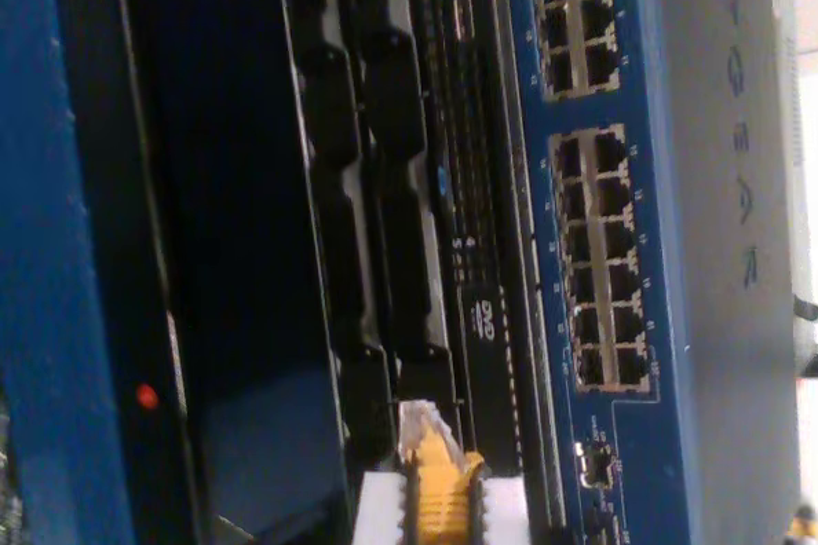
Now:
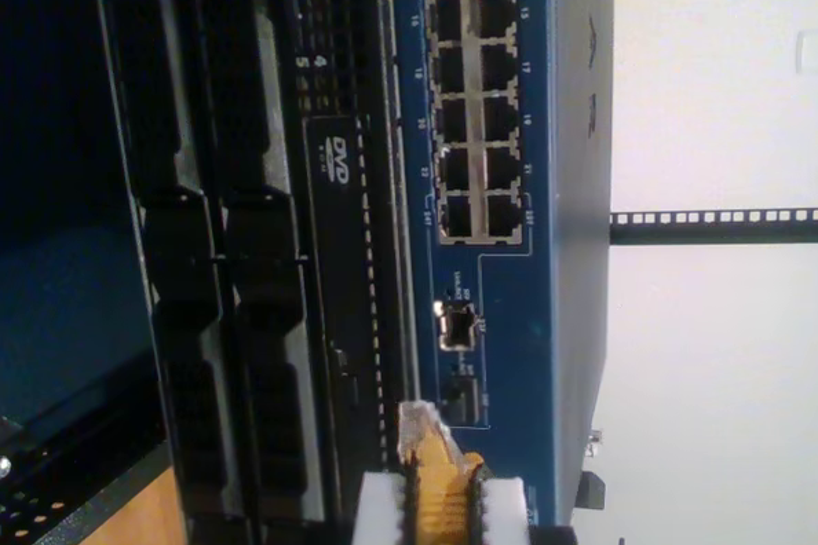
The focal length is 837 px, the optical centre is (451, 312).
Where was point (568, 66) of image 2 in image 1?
[696, 230]
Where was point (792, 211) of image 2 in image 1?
out of view
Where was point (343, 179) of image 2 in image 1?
[490, 336]
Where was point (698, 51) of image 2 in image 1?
out of view
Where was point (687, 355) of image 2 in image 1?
out of view
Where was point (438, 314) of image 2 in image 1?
[579, 454]
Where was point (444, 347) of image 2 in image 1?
[585, 485]
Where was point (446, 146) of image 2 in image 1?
[578, 306]
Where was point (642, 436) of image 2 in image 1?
out of view
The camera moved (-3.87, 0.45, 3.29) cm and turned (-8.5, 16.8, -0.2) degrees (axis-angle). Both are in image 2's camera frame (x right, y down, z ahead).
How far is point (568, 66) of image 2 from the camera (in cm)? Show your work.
In image 1: (696, 230)
Lens distortion: small
Corrected for the turn = (696, 230) rotated by (8.5, -16.8, 0.2) degrees = (447, 107)
Parallax in x = 447 - 568 = -121 px
Pixels from centre = 447 - 451 = -4 px
Depth = (focal length · move right - pixels from centre · move ahead) / parallax = (837 · (-3.87) - (-4) · 3.29) / (-121) = (-3239.19 - (-13.16)) / (-121) = -3226.03 / (-121) = 26.7 cm
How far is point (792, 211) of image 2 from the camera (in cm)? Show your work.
In image 1: out of view, so can't triangulate
Estimated depth ≈ 87.9 cm
